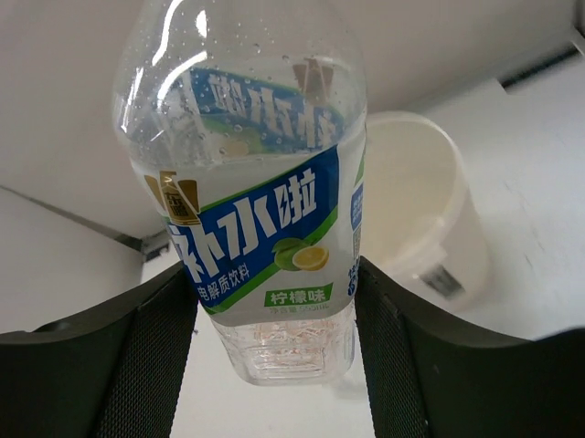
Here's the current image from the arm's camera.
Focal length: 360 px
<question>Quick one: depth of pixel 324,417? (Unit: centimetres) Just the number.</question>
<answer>56.3</answer>
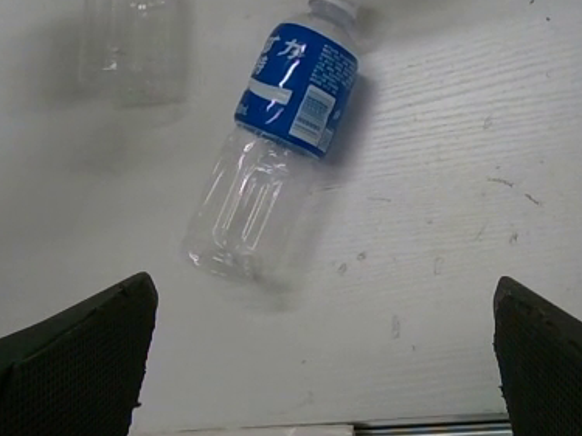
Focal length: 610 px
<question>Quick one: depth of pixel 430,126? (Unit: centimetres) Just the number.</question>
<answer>39.7</answer>
